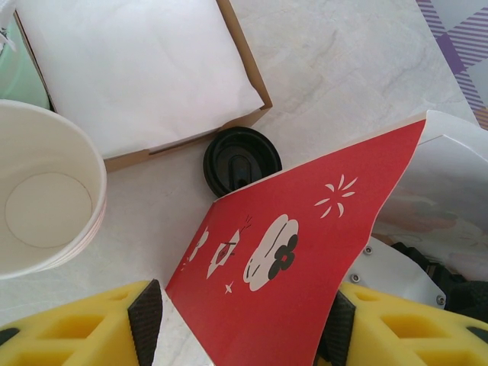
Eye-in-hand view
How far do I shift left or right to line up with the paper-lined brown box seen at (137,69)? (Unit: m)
0.103 m to the left.

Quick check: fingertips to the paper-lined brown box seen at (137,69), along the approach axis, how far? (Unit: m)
0.253 m.

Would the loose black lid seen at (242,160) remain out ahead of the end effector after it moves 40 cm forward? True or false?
False.

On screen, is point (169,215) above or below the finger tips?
Above.

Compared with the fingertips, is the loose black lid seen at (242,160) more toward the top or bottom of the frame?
Top.

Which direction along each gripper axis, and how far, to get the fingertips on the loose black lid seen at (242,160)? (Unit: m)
0.004 m to the right; 0.057 m down; 0.259 m forward.

